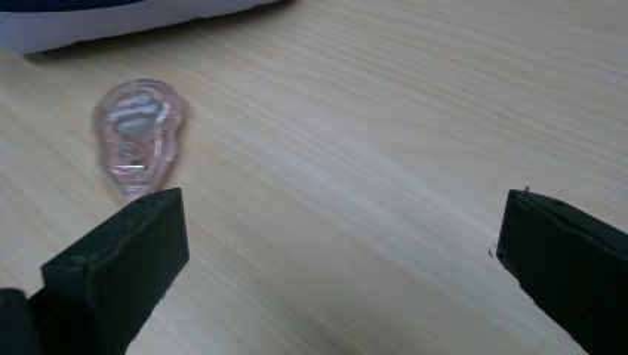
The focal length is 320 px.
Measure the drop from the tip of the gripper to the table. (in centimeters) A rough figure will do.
5
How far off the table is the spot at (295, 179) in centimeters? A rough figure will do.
0
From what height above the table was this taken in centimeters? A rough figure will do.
15
